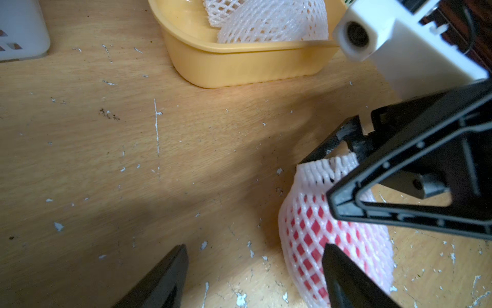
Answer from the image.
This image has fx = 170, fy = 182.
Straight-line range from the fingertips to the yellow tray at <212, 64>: 0.154 m.
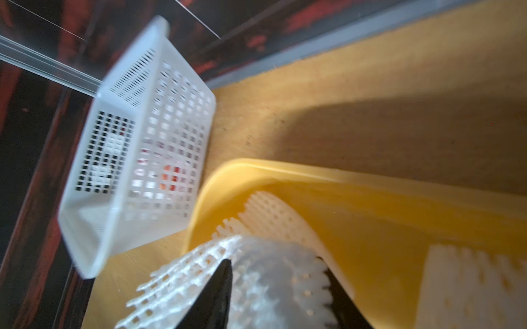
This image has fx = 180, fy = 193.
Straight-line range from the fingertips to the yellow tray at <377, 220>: 0.084 m.
